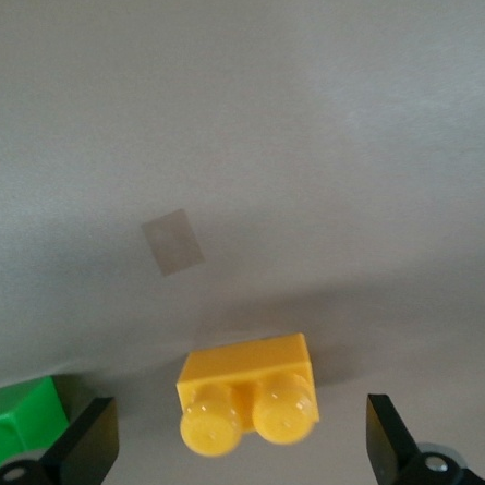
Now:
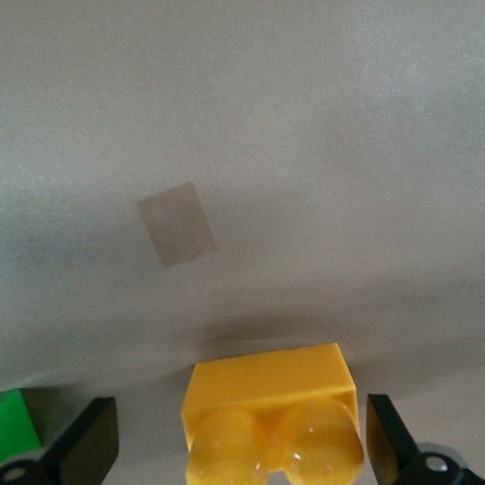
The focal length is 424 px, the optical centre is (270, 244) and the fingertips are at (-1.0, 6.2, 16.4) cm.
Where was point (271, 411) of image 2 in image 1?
[245, 383]
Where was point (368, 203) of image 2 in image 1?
[323, 221]
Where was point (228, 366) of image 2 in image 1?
[214, 352]
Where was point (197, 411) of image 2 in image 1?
[190, 384]
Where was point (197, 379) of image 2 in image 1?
[191, 362]
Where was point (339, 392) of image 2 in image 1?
[297, 368]
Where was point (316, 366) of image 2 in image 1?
[281, 349]
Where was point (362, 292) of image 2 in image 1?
[322, 292]
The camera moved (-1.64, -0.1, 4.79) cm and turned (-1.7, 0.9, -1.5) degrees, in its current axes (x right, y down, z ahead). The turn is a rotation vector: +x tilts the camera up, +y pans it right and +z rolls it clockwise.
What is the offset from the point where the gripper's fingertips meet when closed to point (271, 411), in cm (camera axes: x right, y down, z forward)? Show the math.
Same point in image 1: (245, 383)
Lens distortion: small
Corrected for the turn = (245, 383) rotated by (1.7, -0.9, 1.5) degrees = (235, 369)
Parallax in y = 369 - 411 = -42 px
Pixels from centre = 369 - 244 = 125 px
Depth = (focal length * move down - pixels from centre * move ahead) / parallax = (424 * (-0.1) - 125 * 4.79) / (-42) = (-42.4 - 598.75) / (-42) = -641.15 / (-42) = 15.3 cm
Right of the camera = (x - centre x) * depth / focal length = (271 - 270) * 15.3 / 424 = 0.0 cm
Down from the camera = (y - centre y) * depth / focal length = (411 - 244) * 15.3 / 424 = 6.0 cm
Offset = (right, down, depth) - fingertips = (0.0, 6.0, 15.3) - (-1.0, 6.2, 16.4) = (1.0, -0.2, -1.1) cm
Between the fingers? yes
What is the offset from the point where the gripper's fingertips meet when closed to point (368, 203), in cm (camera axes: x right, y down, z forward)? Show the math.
Same point in image 1: (323, 221)
Lens distortion: small
Corrected for the turn = (323, 221) rotated by (1.7, -0.9, 1.5) degrees = (317, 210)
Parallax in x = 317 - 368 = -51 px
Pixels from centre = 317 - 270 = 47 px
Depth = (focal length * move right - pixels from centre * move ahead) / parallax = (424 * (-1.64) - 47 * 4.79) / (-51) = (-695.36 - 225.13) / (-51) = -920.49 / (-51) = 18.0 cm
Right of the camera = (x - centre x) * depth / focal length = (368 - 270) * 18.0 / 424 = 4.2 cm
Down from the camera = (y - centre y) * depth / focal length = (203 - 244) * 18.0 / 424 = -1.7 cm
Offset = (right, down, depth) - fingertips = (4.2, -1.7, 18.0) - (-1.0, 6.2, 16.4) = (5.2, -7.9, 1.6) cm
Between the fingers? no
